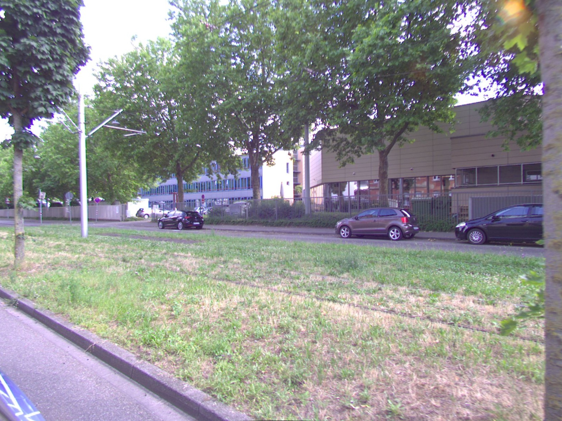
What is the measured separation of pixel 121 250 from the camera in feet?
39.3

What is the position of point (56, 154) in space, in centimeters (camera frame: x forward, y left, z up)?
(4006, 2569, 626)

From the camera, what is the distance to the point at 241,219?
2893cm

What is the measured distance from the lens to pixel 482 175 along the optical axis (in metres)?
23.5

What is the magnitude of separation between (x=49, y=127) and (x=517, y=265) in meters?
46.8

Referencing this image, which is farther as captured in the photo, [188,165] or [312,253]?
[188,165]

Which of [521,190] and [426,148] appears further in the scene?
[426,148]

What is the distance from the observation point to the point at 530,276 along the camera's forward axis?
6523 mm

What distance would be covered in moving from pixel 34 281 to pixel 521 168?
25.4 m

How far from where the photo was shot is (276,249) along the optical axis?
11.4 m

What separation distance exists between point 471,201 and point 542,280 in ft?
41.2

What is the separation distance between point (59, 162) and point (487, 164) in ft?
136

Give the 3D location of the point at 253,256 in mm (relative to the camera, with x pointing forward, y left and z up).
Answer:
(9771, 754, -1258)

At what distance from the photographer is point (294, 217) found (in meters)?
25.3

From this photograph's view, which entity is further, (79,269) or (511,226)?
(511,226)

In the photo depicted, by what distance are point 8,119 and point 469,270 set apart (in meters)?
11.2

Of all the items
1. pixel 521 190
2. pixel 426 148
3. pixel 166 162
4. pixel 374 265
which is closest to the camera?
pixel 374 265

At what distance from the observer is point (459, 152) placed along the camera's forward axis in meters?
20.2

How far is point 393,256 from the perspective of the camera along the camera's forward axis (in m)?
9.28

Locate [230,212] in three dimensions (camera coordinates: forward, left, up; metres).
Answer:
(31.18, 4.48, -0.15)

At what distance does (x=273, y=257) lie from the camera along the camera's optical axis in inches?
373

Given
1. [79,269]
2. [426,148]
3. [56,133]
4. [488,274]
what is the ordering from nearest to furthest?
[488,274]
[79,269]
[426,148]
[56,133]

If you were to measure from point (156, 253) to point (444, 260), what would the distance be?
8.12 m
